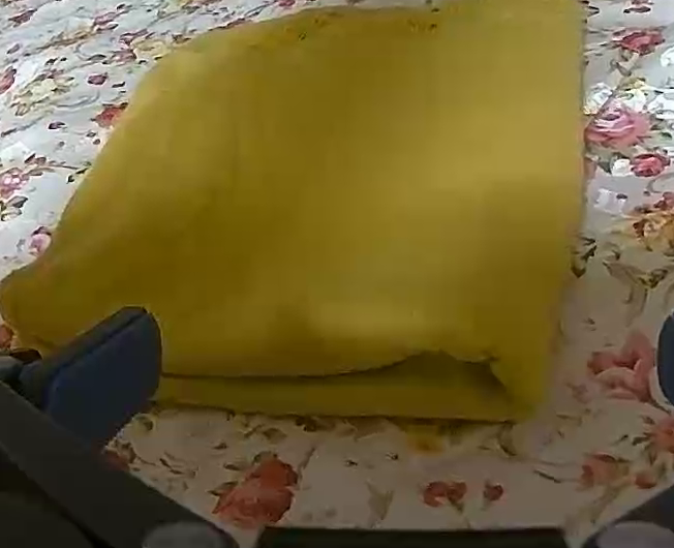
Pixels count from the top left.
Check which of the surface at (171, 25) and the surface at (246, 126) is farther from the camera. the surface at (171, 25)
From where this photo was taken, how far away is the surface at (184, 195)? 287 mm
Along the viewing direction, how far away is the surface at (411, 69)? 317 mm
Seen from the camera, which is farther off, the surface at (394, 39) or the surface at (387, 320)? the surface at (394, 39)
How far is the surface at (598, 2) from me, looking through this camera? 374 mm
